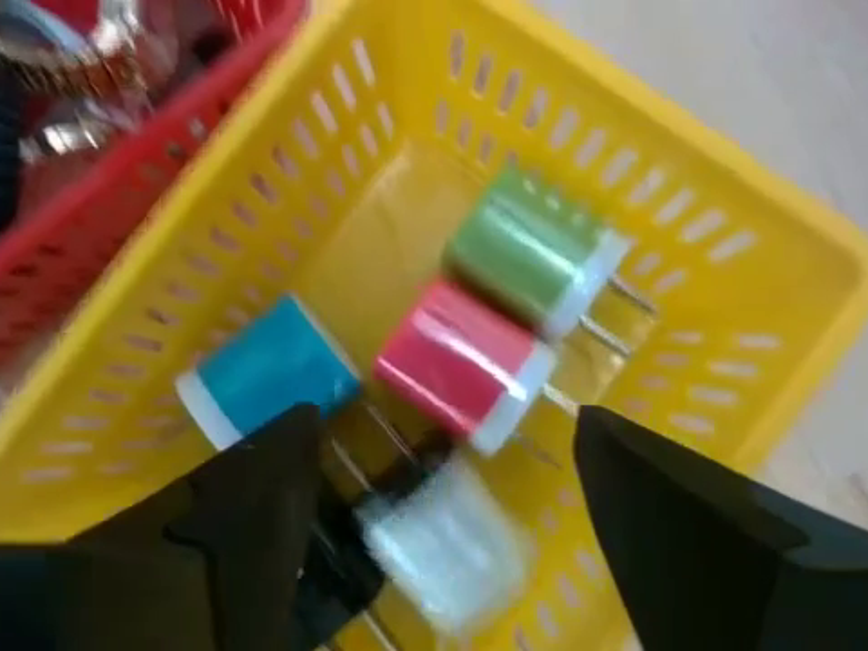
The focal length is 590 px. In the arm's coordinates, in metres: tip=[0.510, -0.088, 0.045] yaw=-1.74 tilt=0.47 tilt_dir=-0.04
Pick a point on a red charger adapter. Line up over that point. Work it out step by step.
Red charger adapter: pixel (458, 353)
Going straight down, the gripper lands at: (446, 422)
Gap right in the picture ≈ 0.003 m
Gap up in the picture ≈ 0.015 m
Picture right, in the arm's axes = (cos(yaw), sin(yaw)) = (cos(-1.74), sin(-1.74)) = (-0.168, -0.986)
Picture up, in the arm's axes = (-sin(yaw), cos(yaw)) = (0.986, -0.168)
Move = gap right × picture right + gap up × picture up = 0.003 × (-0.168, -0.986) + 0.015 × (0.986, -0.168) = (0.014, -0.005) m
New position = tip + move = (0.510, -0.088) + (0.014, -0.005) = (0.524, -0.093) m
Distance to move = √(0.014² + (-0.005)²) = 0.015 m
Lined up before moving (within 0.02 m)? 0.015 < 0.02, so yes
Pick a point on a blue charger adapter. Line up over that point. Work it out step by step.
Blue charger adapter: pixel (266, 369)
Going straight down, the gripper lands at: (446, 422)
Gap right in the picture ≈ -0.037 m
Gap up in the picture ≈ 0.011 m
Picture right, in the arm's axes = (cos(yaw), sin(yaw)) = (cos(-1.74), sin(-1.74)) = (-0.168, -0.986)
Picture up, in the arm's axes = (-sin(yaw), cos(yaw)) = (0.986, -0.168)
Move = gap right × picture right + gap up × picture up = -0.037 × (-0.168, -0.986) + 0.011 × (0.986, -0.168) = (0.017, 0.035) m
New position = tip + move = (0.510, -0.088) + (0.017, 0.035) = (0.527, -0.053) m
Distance to move = √(0.017² + 0.035²) = 0.039 m
Lined up before moving (within 0.02 m)? 0.039 ≥ 0.02, so no
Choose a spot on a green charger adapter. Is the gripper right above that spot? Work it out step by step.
Green charger adapter: pixel (527, 245)
Going straight down, the gripper lands at: (446, 422)
Gap right in the picture ≈ 0.018 m
Gap up in the picture ≈ 0.039 m
Picture right, in the arm's axes = (cos(yaw), sin(yaw)) = (cos(-1.74), sin(-1.74)) = (-0.168, -0.986)
Picture up, in the arm's axes = (-sin(yaw), cos(yaw)) = (0.986, -0.168)
Move = gap right × picture right + gap up × picture up = 0.018 × (-0.168, -0.986) + 0.039 × (0.986, -0.168) = (0.035, -0.024) m
New position = tip + move = (0.510, -0.088) + (0.035, -0.024) = (0.545, -0.112) m
Distance to move = √(0.035² + (-0.024)²) = 0.042 m
Lined up (within 0.02 m)? 0.042 ≥ 0.02, so no
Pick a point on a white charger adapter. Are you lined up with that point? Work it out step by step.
White charger adapter: pixel (436, 532)
Going straight down, the gripper lands at: (446, 422)
Gap right in the picture ≈ -0.002 m
Gap up in the picture ≈ -0.024 m
Picture right, in the arm's axes = (cos(yaw), sin(yaw)) = (cos(-1.74), sin(-1.74)) = (-0.168, -0.986)
Picture up, in the arm's axes = (-sin(yaw), cos(yaw)) = (0.986, -0.168)
Move = gap right × picture right + gap up × picture up = -0.002 × (-0.168, -0.986) + (-0.024) × (0.986, -0.168) = (-0.023, 0.006) m
New position = tip + move = (0.510, -0.088) + (-0.023, 0.006) = (0.487, -0.082) m
Distance to move = √((-0.023)² + 0.006²) = 0.024 m
Lined up (within 0.02 m)? 0.024 ≥ 0.02, so no
